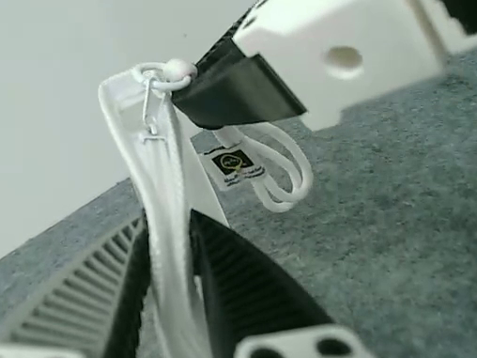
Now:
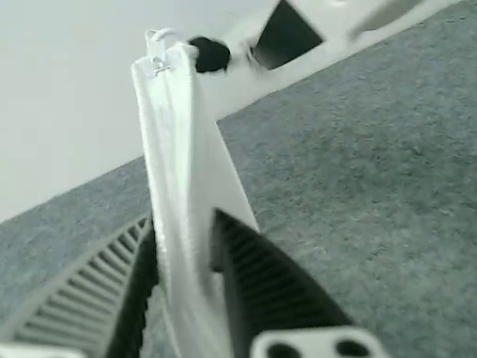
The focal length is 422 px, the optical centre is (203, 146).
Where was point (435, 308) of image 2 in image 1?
[407, 299]
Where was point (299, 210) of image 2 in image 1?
[270, 220]
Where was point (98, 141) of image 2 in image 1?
[68, 178]
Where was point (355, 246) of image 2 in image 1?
[326, 248]
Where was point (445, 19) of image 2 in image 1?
hidden
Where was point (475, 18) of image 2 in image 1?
hidden
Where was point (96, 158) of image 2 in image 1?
[68, 195]
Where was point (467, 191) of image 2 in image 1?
[425, 180]
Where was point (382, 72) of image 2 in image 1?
hidden
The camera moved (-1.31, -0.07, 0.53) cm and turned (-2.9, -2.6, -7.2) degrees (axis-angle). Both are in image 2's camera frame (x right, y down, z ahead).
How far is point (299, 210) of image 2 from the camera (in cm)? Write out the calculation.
Same point in image 1: (270, 220)
Lens distortion: small
Without the rotation = (270, 220) rotated by (2.9, 2.6, 7.2) degrees = (281, 208)
Disparity in x = 281 − 299 = -18 px
Pixels from centre = 281 − 203 = 78 px
Depth = (focal length × move right − pixels from centre × move ahead) / disparity = (422 × (-1.31) − 78 × 0.53) / (-18) = (-552.82 − 41.34) / (-18) = -594.16 / (-18) = 33.0 cm
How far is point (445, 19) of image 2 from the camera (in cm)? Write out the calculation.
Same point in image 1: hidden, so can't triangulate
Estimated depth ≈ 49.8 cm
